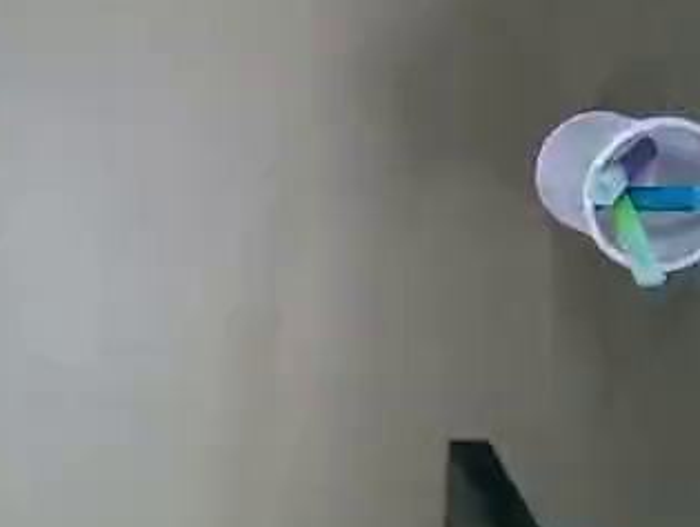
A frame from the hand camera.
range to the pink cup @ 572,176 = 54.5cm
depth to the blue pen @ 685,196 = 53.2cm
pixel 432,285 z-depth = 62.1cm
pixel 536,130 depth from viewpoint = 60.1cm
the green pen @ 634,234 depth (from camera) = 52.8cm
